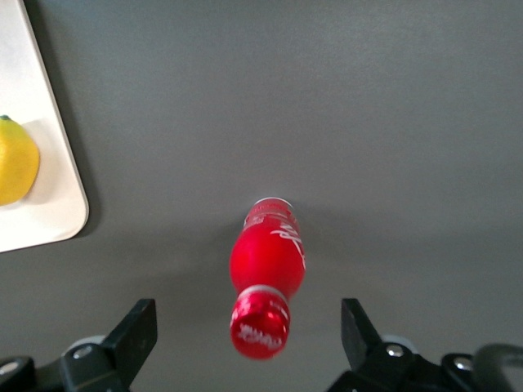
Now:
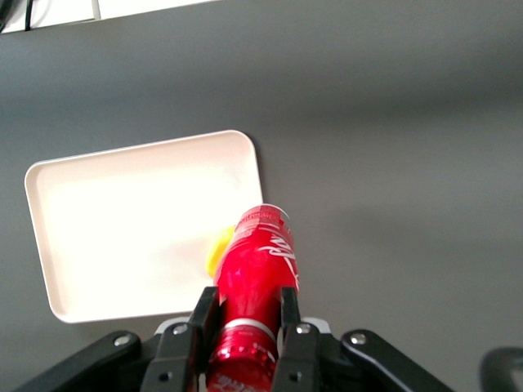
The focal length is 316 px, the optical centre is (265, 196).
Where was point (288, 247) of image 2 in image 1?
moved
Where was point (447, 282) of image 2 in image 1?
[339, 181]
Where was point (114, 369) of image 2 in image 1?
on the gripper
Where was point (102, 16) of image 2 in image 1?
out of view
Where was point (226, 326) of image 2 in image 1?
moved
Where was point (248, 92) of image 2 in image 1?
out of view
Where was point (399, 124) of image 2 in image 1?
out of view
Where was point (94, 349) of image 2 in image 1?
on the gripper
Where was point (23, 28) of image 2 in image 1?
out of view
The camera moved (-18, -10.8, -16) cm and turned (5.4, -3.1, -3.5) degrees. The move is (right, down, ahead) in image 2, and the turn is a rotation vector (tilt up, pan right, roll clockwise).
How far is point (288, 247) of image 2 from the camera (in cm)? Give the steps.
Same point in image 1: it moved, so can't triangulate
Depth ~ 18.0 cm
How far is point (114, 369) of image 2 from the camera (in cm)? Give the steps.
Same point in image 1: it moves with the camera, so can't triangulate
Depth ~ 9.6 cm
